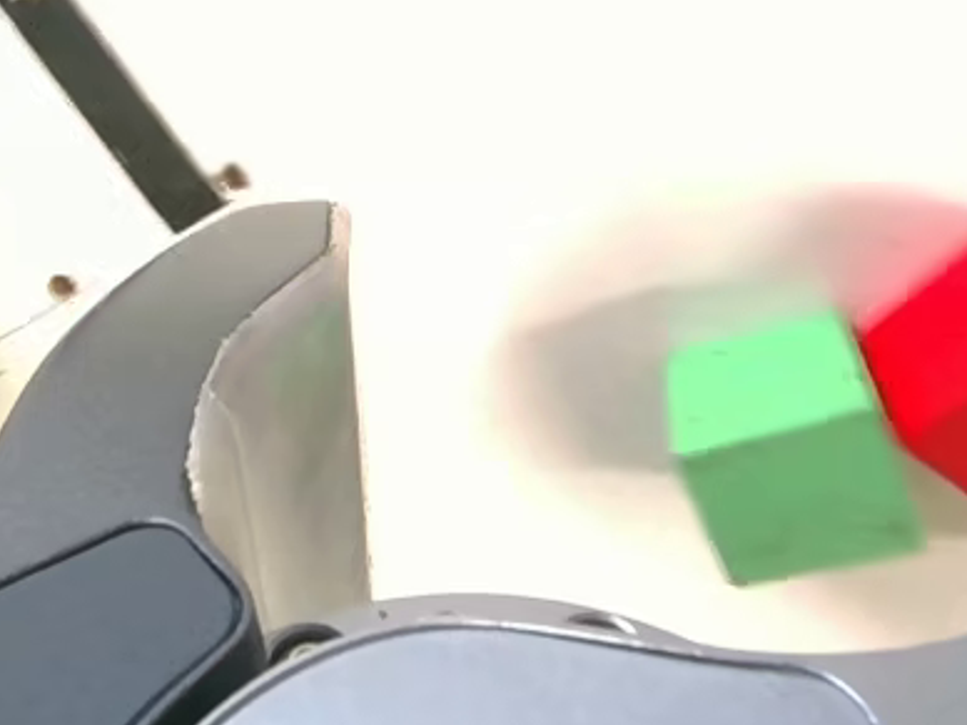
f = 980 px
Test: the green cube width greater than 0.84 inches?
(A) Yes
(B) No
(A)
